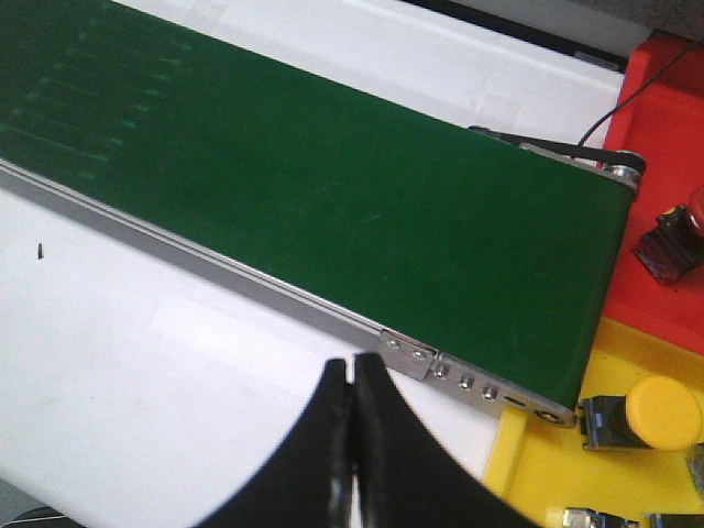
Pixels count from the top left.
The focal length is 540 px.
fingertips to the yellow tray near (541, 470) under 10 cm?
no

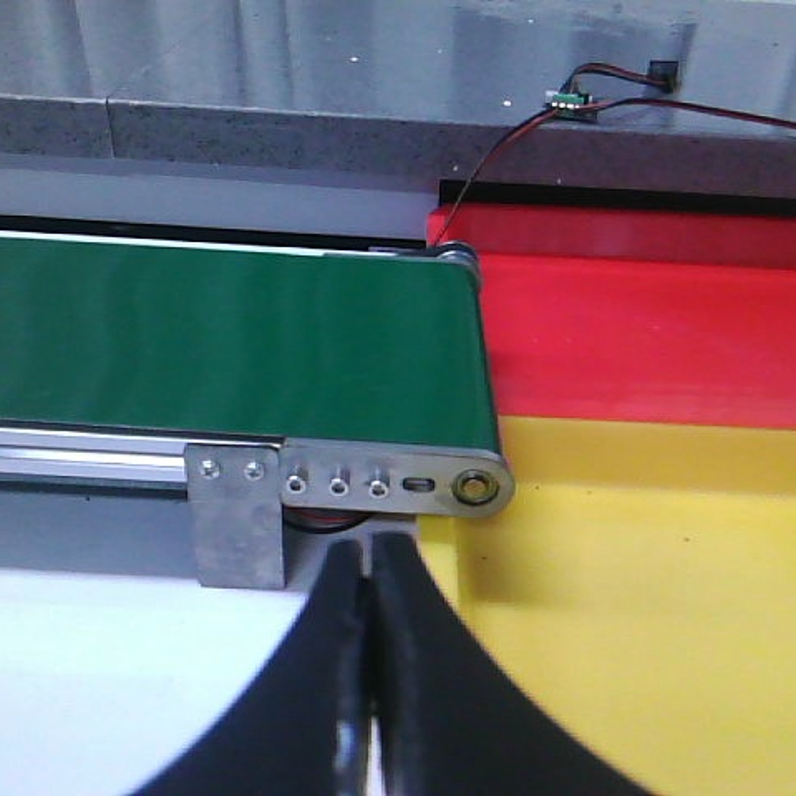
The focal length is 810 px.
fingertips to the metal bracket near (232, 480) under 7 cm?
no

